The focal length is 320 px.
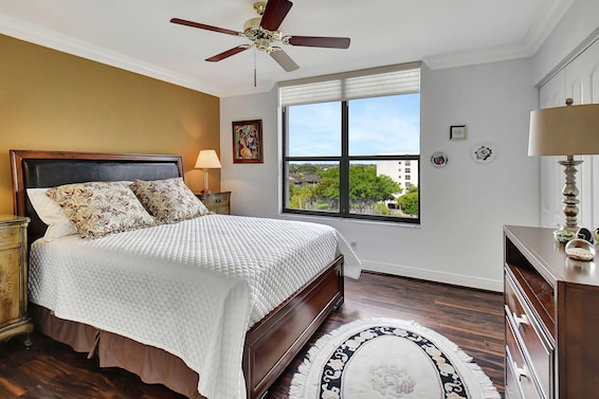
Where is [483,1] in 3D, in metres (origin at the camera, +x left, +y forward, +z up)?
(-1.34, 2.29, 1.45)

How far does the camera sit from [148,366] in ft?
5.95

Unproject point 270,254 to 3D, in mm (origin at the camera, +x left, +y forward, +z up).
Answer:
(180, 1946, -337)

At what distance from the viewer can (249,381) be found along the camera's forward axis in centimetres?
161

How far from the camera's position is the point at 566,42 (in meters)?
2.20

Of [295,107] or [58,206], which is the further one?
[295,107]

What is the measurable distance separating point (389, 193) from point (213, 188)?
255 centimetres

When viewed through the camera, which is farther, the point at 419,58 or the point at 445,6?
the point at 419,58

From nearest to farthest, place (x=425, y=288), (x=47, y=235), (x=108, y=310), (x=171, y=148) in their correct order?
(x=108, y=310) < (x=47, y=235) < (x=425, y=288) < (x=171, y=148)

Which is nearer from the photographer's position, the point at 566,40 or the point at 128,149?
the point at 566,40

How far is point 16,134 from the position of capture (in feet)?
8.59

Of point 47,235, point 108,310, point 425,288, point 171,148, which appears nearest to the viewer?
point 108,310

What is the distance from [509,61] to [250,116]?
10.3 ft

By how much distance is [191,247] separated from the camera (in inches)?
79.9

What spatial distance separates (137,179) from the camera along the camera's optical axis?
3364mm

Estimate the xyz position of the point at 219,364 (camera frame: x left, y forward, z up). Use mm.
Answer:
(374, 1485, -770)

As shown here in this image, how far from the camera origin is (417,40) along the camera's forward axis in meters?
2.98

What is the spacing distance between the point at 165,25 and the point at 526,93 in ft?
11.1

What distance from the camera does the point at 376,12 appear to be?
2426 mm

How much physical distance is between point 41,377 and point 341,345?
1914 mm

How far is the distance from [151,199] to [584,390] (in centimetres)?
310

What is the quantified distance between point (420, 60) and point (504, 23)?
0.89 meters

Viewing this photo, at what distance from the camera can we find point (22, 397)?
69.7 inches
